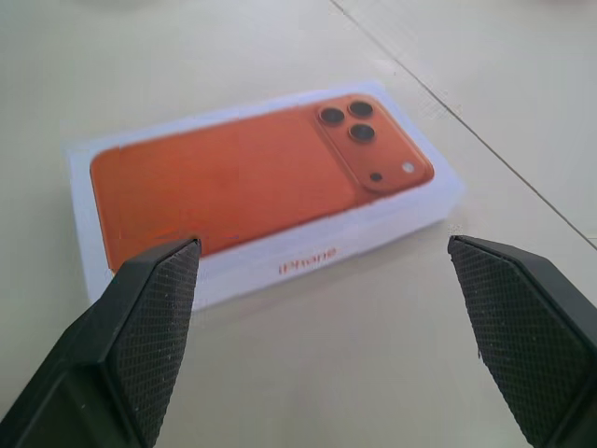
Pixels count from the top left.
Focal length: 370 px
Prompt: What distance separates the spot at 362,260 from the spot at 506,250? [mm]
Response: That's roughly 112 millimetres.

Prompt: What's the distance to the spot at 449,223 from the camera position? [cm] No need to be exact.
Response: That's 21 centimetres.

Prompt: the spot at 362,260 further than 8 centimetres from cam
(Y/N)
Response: Y

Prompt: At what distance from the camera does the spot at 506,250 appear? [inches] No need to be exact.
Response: Somewhere near 3 inches.

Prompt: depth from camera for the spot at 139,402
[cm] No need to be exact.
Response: I'd say 6 centimetres.

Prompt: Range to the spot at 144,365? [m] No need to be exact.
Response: Estimated at 0.06 metres.

